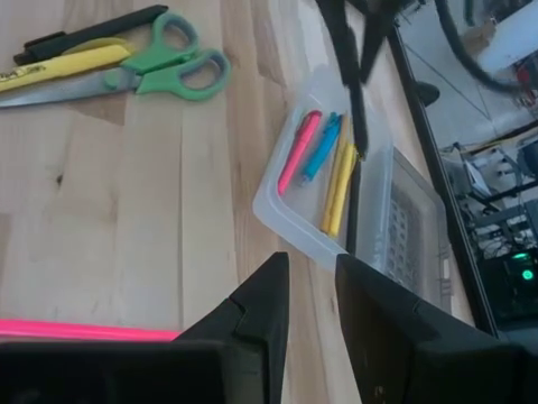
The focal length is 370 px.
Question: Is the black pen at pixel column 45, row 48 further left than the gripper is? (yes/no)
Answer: yes

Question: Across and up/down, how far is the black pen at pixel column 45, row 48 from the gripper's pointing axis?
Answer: 156 millimetres to the left / 67 millimetres up

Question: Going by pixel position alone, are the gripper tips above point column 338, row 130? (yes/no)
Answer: no

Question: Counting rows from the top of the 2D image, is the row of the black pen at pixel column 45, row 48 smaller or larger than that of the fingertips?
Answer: smaller

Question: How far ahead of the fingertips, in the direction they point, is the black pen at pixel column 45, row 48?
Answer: 147 millimetres

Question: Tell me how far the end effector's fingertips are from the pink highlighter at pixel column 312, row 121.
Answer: 295 millimetres

